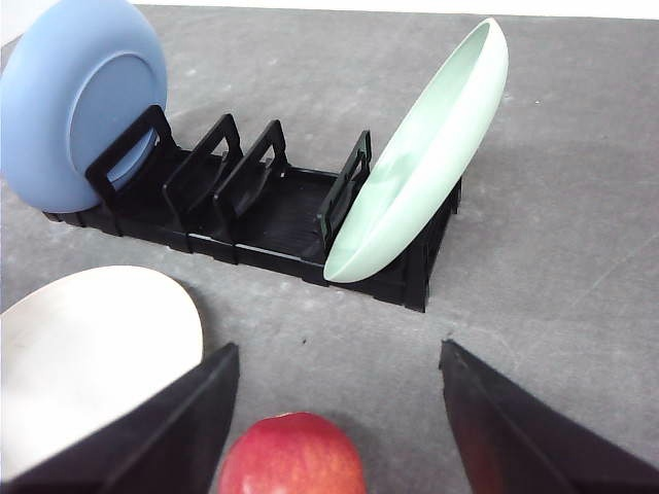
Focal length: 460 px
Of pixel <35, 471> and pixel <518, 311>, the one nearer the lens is pixel <35, 471>.
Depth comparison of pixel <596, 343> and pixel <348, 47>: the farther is pixel <348, 47>.
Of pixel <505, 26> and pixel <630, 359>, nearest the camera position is pixel <630, 359>.
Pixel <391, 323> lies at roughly 0.35 m from the camera.
